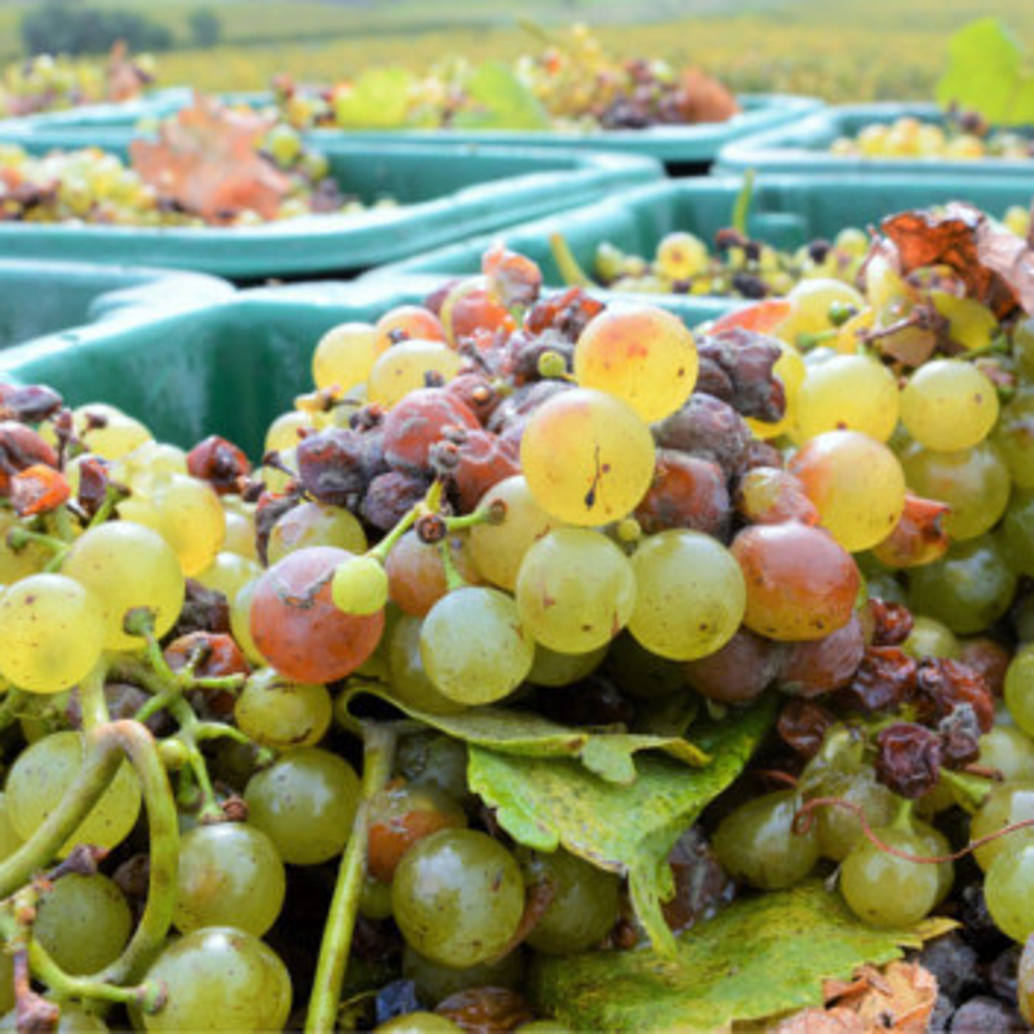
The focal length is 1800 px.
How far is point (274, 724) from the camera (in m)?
0.22
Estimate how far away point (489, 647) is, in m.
0.21
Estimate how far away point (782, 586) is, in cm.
21.8
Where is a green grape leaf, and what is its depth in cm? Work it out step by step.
Location: (544, 738)
Opposite edges: (348, 691), (706, 762)
Size in pixels = sqrt((706 - 348)^2 + (762 - 691)^2) = 365 px
Actual size ≈ 4.3 cm
Depth = focal length * actual size / size in pixels = 1800 * 4.3 / 365 = 21.2 cm
